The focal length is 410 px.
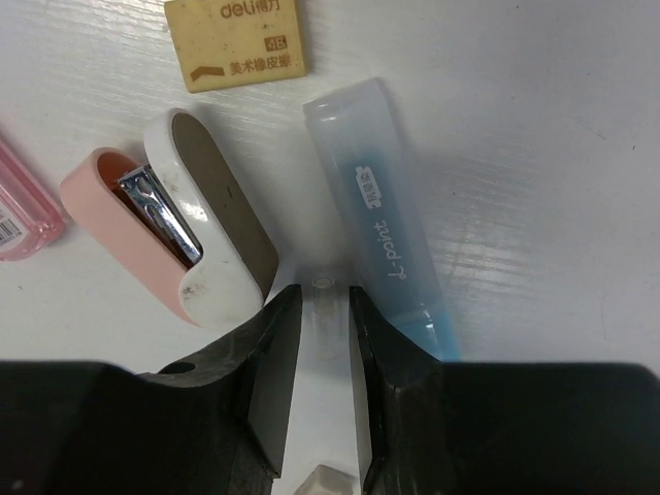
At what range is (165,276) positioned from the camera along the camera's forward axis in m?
0.12

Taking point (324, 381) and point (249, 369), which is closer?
point (249, 369)

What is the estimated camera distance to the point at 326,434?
0.19m

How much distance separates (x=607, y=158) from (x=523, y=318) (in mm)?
63

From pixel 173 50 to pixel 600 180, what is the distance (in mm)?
135

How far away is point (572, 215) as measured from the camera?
0.436 ft

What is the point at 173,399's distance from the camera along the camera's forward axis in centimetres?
4.4

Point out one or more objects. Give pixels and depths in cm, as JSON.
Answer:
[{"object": "tan block", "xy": [235, 41], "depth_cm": 10.2}, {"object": "blue stick", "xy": [382, 222], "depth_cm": 12.0}]

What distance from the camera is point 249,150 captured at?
0.412 feet

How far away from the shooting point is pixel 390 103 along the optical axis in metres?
0.12

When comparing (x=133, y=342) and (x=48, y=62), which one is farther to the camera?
(x=133, y=342)

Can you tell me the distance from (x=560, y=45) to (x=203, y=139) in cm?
10.4

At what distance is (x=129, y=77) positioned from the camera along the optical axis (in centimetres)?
11.7

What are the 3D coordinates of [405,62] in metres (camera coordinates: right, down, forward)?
(0.019, -0.051, 0.113)

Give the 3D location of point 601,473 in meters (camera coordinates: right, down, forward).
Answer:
(0.019, 0.017, 0.029)

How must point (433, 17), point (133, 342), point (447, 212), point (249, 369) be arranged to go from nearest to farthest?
point (249, 369)
point (433, 17)
point (447, 212)
point (133, 342)

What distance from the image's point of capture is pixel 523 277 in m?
0.14
